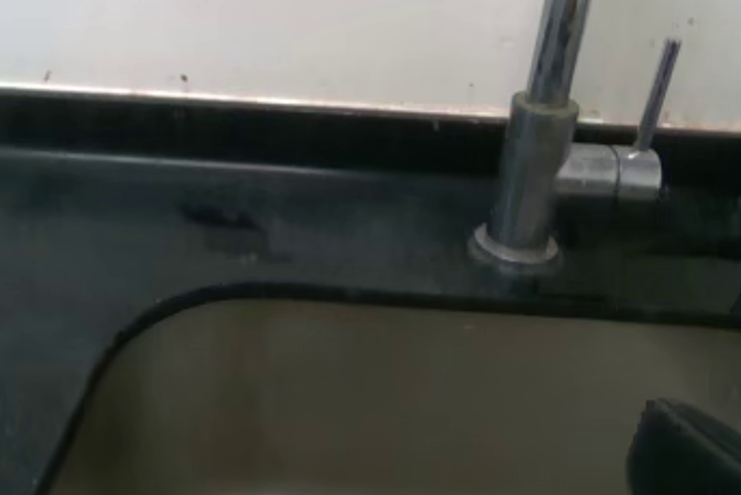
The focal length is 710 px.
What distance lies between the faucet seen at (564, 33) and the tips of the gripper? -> 329 mm.
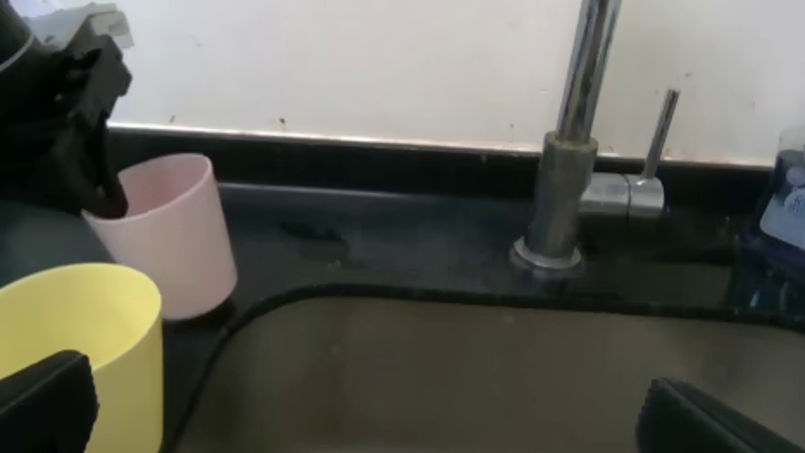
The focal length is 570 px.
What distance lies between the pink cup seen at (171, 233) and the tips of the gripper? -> 237 mm.
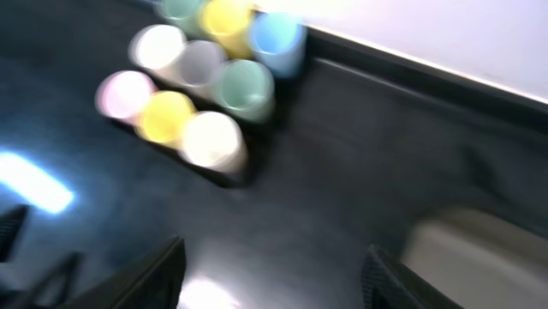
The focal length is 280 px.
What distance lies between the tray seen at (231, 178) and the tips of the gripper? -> 328 mm.
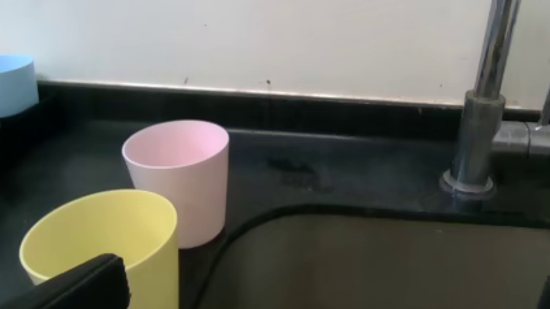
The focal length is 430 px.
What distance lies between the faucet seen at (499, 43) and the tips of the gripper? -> 329 mm.
